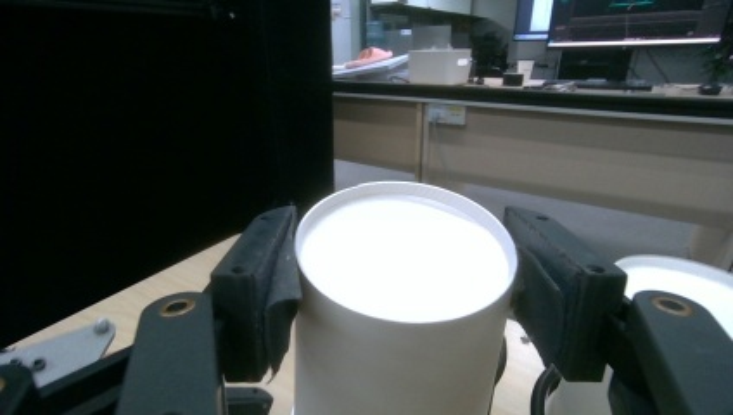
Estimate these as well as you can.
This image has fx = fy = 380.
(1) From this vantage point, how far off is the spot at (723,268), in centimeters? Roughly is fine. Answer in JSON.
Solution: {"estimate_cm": 133}
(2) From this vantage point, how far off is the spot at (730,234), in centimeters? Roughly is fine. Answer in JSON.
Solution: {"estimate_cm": 132}
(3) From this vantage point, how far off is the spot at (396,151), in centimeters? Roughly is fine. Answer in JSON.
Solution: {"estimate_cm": 191}
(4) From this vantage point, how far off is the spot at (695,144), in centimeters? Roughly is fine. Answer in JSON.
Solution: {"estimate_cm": 121}
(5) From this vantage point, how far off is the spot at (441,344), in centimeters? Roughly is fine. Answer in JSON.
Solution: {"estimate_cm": 7}
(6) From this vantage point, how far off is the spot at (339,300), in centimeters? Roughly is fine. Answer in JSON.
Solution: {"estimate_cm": 7}
